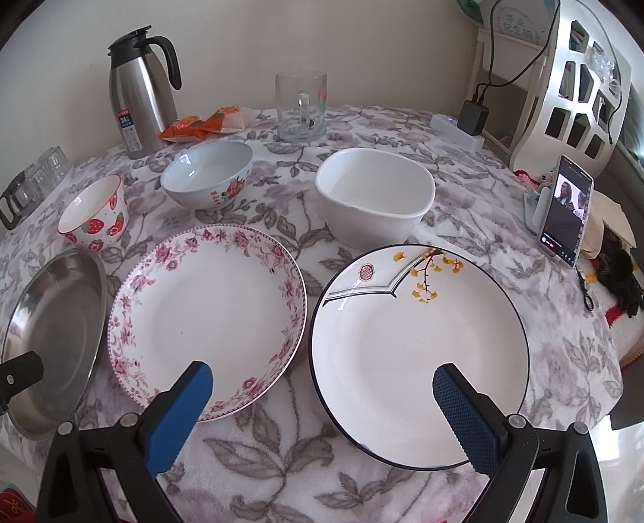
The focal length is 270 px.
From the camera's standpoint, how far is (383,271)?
0.224m

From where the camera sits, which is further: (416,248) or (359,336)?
(416,248)

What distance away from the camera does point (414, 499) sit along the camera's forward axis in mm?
118

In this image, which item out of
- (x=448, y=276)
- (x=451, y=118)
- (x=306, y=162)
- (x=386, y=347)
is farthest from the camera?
(x=451, y=118)

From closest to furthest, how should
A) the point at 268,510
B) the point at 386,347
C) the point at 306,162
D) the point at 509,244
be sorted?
1. the point at 268,510
2. the point at 386,347
3. the point at 509,244
4. the point at 306,162

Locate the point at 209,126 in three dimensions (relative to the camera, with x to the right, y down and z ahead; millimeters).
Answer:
(-200, -248, 406)

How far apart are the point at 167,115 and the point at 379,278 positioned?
0.498 metres

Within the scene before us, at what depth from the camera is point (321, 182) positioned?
233mm

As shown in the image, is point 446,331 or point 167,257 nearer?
point 446,331

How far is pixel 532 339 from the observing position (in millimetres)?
193

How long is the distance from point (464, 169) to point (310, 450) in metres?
0.436

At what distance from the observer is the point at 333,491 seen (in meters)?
0.127

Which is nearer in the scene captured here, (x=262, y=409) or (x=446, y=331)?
(x=262, y=409)

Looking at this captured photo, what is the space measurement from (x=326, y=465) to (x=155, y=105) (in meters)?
0.584

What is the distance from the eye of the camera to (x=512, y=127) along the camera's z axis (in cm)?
56.7

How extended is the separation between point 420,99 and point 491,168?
0.295 meters

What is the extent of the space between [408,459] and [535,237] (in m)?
0.335

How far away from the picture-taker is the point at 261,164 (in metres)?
0.356

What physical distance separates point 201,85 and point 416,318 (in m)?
0.628

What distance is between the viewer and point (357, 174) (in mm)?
281

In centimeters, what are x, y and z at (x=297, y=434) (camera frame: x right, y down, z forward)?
(-1.7, 11.8, 15.4)

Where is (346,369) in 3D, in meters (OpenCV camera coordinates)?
(0.018, 0.078, 0.180)

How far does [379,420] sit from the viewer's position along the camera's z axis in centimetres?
15.8
